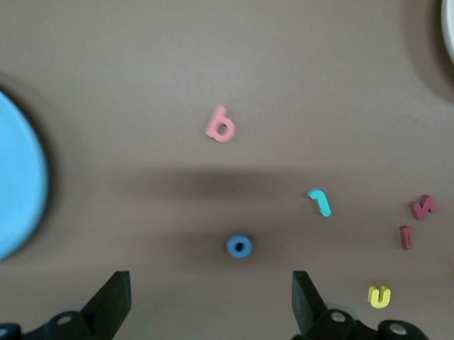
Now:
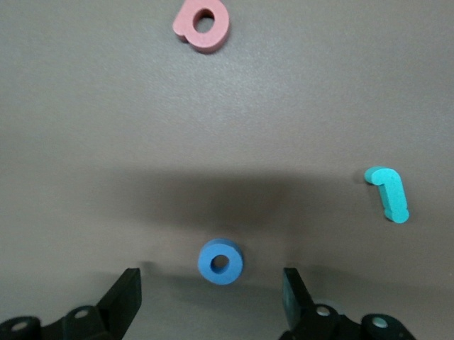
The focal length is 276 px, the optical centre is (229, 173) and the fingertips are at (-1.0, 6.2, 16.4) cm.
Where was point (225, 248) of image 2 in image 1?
[242, 238]
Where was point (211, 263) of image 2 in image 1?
[234, 247]
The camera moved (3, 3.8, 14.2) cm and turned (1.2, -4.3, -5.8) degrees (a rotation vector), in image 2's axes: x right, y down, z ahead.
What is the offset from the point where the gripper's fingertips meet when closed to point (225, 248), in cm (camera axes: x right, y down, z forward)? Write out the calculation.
In image 1: (242, 238)
Lens distortion: small
Corrected for the turn = (242, 238) rotated by (-1.2, 4.3, 5.8) degrees = (256, 247)
Parallax in x = 256 - 225 = 31 px
Pixels from centre = 256 - 229 = 27 px
Depth = (focal length * move right - pixels from centre * move ahead) / parallax = (276 * 3 - 27 * 14.2) / 31 = (828 - 383.4) / 31 = 444.6 / 31 = 14.3 cm
Right of the camera = (x - centre x) * depth / focal length = (225 - 229) * 14.3 / 276 = -0.2 cm
Down from the camera = (y - centre y) * depth / focal length = (248 - 173) * 14.3 / 276 = 3.9 cm
From the fingertips = (right, down, depth) - fingertips = (-0.2, 3.9, 14.3) - (-1.0, 6.2, 16.4) = (0.8, -2.3, -2.1) cm
Would the fingertips close on that exact spot? no
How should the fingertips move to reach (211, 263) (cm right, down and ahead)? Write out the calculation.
In image 1: (234, 247)
Lens distortion: small
Corrected for the turn = (234, 247) rotated by (-1.2, 4.3, 5.8) degrees = (247, 255)
Parallax in x = 247 - 211 = 36 px
Pixels from centre = 247 - 229 = 18 px
Depth = (focal length * move right - pixels from centre * move ahead) / parallax = (276 * 3 - 18 * 14.2) / 36 = (828 - 255.6) / 36 = 572.4 / 36 = 15.9 cm
Right of the camera = (x - centre x) * depth / focal length = (211 - 229) * 15.9 / 276 = -1.0 cm
Down from the camera = (y - centre y) * depth / focal length = (263 - 173) * 15.9 / 276 = 5.2 cm
From the fingertips = (right, down, depth) - fingertips = (-1.0, 5.2, 15.9) - (-1.0, 6.2, 16.4) = (0.0, -1.0, -0.5) cm
Would the fingertips close on that exact spot? maybe
